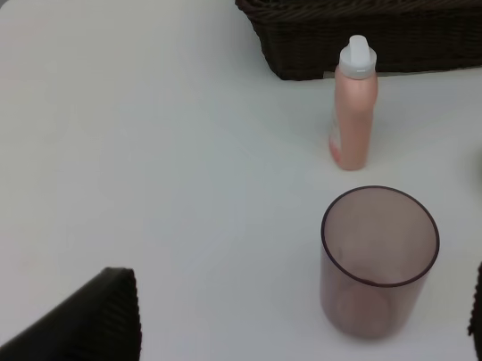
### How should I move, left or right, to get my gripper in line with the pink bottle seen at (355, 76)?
Right

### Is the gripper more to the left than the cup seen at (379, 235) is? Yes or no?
Yes

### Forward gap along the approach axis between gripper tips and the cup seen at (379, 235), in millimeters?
215 mm

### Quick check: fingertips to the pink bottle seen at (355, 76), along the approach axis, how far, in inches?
11.6 in

